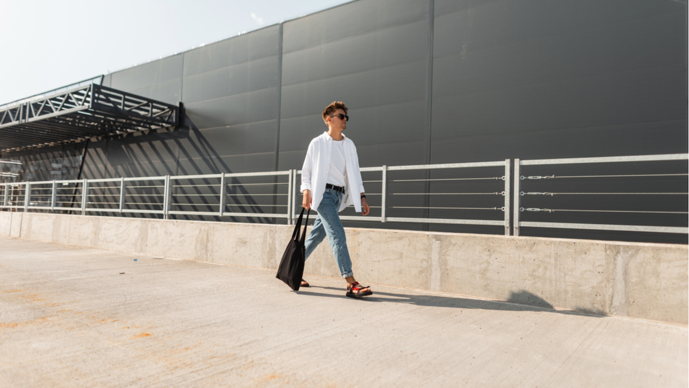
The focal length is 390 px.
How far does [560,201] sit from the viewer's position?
24.8ft

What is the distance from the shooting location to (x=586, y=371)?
2.18m

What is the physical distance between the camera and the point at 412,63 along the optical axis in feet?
31.0

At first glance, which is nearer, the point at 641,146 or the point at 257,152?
the point at 641,146

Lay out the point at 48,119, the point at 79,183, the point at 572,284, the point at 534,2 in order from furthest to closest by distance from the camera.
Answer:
the point at 79,183, the point at 48,119, the point at 534,2, the point at 572,284

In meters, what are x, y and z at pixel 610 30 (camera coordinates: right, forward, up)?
(5.01, 7.36, 3.07)

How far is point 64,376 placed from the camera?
193 cm

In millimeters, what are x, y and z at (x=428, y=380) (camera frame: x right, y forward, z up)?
(429, 1992, -949)

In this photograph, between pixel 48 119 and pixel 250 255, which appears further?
pixel 48 119

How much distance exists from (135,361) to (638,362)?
2.92 m

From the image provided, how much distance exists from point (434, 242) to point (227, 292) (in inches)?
93.6

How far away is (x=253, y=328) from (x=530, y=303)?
2.74 m

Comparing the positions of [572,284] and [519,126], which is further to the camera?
[519,126]

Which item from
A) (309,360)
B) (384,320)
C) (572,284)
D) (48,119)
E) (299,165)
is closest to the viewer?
(309,360)

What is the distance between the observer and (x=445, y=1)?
9.06 meters

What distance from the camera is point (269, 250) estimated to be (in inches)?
239

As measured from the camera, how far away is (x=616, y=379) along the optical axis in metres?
2.07

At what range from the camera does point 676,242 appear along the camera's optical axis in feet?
21.6

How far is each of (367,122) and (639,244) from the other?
23.6 feet

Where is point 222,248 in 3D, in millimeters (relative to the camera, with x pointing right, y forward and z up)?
(-2082, 6656, -929)

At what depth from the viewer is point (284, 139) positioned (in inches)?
444

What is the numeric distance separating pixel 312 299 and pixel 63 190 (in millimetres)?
17406

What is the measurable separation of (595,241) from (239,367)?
341 centimetres
